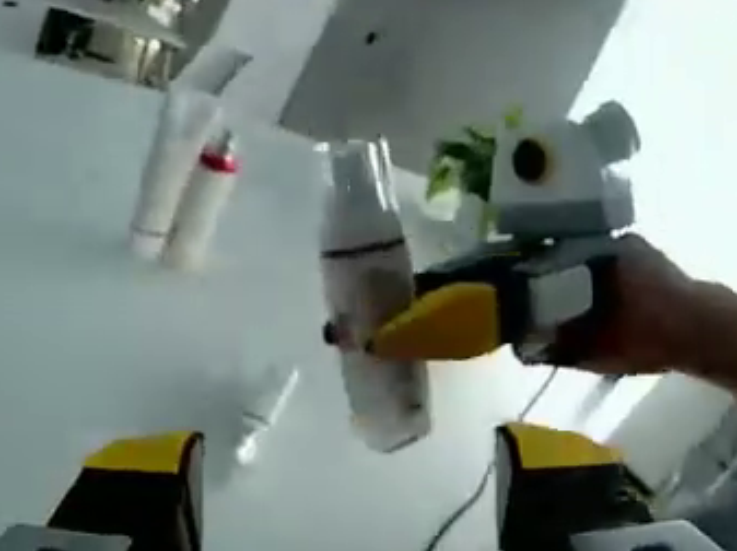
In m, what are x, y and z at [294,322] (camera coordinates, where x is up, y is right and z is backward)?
(-0.052, -0.081, -0.501)

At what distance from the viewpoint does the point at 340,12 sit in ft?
11.506

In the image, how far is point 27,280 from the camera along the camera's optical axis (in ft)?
1.054

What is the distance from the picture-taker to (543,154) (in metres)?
0.225

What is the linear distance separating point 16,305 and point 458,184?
1.022 m

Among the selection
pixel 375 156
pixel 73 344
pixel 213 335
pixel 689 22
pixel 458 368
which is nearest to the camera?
pixel 375 156

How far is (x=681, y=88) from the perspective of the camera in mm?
1932

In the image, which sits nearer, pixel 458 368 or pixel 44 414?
pixel 44 414

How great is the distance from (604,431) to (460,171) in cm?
74.0

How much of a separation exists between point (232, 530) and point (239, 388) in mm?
137

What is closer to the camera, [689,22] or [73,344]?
[73,344]

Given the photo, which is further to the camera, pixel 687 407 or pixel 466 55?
pixel 466 55

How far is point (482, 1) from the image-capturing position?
2.716m

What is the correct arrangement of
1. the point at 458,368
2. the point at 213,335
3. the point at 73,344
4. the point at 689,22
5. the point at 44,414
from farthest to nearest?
1. the point at 689,22
2. the point at 458,368
3. the point at 213,335
4. the point at 73,344
5. the point at 44,414

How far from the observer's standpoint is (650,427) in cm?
208.7

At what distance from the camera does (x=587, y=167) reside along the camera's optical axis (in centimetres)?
21.3

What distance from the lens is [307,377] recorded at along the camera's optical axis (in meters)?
0.433

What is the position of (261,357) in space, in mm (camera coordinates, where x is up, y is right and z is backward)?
(-78, -99, -421)

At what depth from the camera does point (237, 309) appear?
1.530ft

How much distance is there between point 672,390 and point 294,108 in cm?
347.4

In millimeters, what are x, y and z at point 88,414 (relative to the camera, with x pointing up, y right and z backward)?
(-100, -188, -265)

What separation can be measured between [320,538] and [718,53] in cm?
276.1

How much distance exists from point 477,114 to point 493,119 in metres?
0.114
